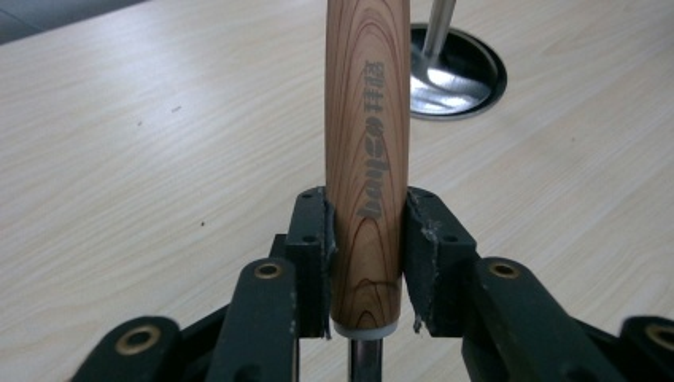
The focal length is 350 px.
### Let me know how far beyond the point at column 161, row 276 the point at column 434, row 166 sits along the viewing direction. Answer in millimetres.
58 mm

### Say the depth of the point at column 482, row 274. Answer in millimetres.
72 mm

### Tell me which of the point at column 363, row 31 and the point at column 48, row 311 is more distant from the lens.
the point at column 48, row 311

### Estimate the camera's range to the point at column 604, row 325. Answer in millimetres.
235 mm

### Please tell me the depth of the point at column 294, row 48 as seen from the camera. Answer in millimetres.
382 mm

